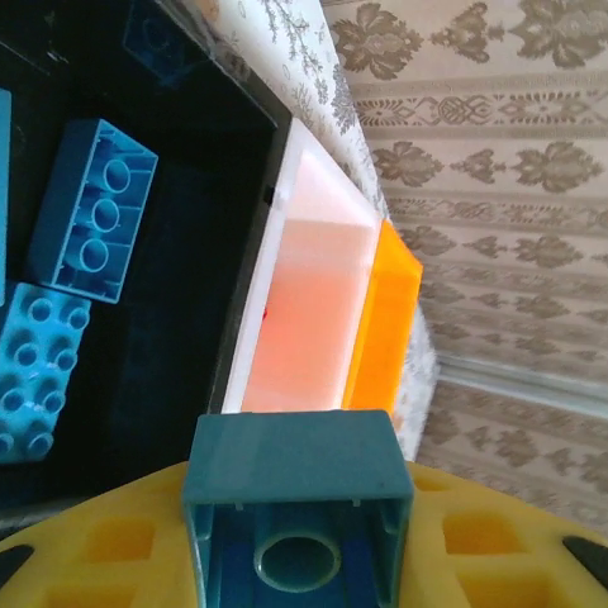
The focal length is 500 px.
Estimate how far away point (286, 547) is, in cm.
8.0
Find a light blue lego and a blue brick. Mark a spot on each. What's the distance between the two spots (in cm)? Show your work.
Light blue lego: at (86, 228), depth ≈ 18.8 cm
Blue brick: at (19, 360), depth ≈ 17.0 cm
Difference across the image ≈ 5.1 cm
Depth difference = 18.8 - 17.0 = 1.8 cm
Total distance = √(difference across the image² + depth difference²) = √(5.1² + 1.8²) = 5.4 cm
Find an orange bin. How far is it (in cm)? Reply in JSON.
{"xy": [381, 338], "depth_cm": 40.6}
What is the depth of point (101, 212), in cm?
19.2
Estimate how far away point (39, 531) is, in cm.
6.8
